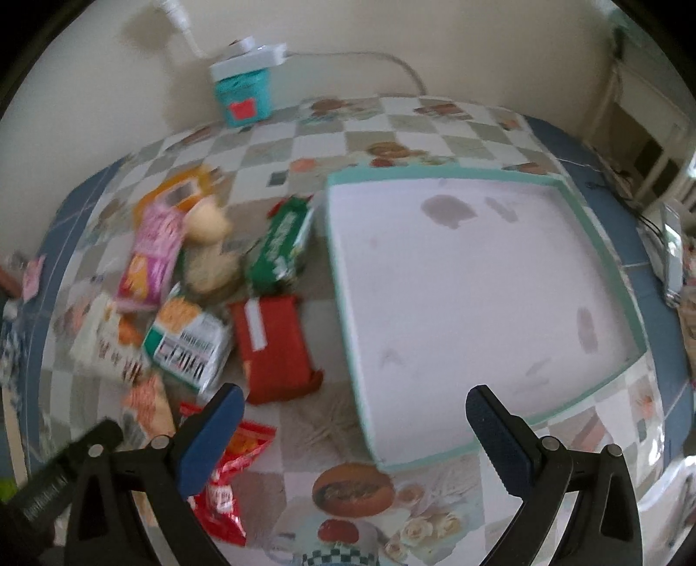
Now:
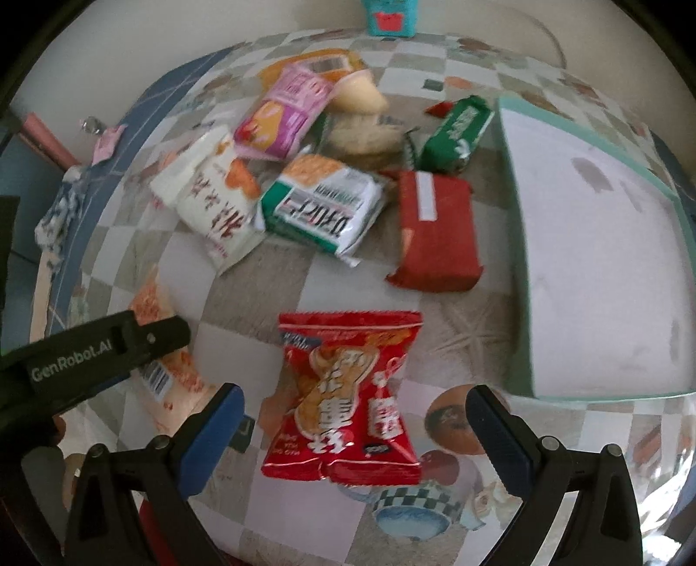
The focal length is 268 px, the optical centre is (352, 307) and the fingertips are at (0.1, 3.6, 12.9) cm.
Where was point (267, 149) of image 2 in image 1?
[144, 301]
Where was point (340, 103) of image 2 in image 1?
[192, 236]
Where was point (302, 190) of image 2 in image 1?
[171, 336]
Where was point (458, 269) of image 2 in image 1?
[289, 384]
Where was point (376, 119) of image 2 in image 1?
[219, 247]
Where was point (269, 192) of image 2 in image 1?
[148, 339]
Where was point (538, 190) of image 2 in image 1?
[377, 262]
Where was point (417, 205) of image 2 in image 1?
[250, 337]
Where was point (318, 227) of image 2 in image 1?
[184, 371]
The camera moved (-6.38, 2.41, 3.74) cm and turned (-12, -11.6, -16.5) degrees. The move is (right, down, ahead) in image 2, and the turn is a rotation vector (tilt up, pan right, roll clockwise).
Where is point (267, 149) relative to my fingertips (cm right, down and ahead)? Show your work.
Same point in image 1: (144, 301)
Lens distortion: too large to triangulate
Depth by eye ≈ 16.4 cm
Right of the camera ≈ -6.2 cm
Down from the camera ≈ -11.4 cm
Offset = (right, down, depth) − fingertips = (-6.2, -11.4, 16.4) − (0.1, 3.6, 12.9) = (-6.3, -15.0, 3.5) cm
Between the fingers? no
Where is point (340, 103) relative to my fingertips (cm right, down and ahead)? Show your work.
Same point in image 1: (192, 236)
Lens distortion: too large to triangulate
Depth by eye ≈ 17.1 cm
Right of the camera ≈ -1.0 cm
Down from the camera ≈ -16.4 cm
Offset = (right, down, depth) − fingertips = (-1.0, -16.4, 17.1) − (0.1, 3.6, 12.9) = (-1.1, -20.0, 4.2) cm
Between the fingers? no
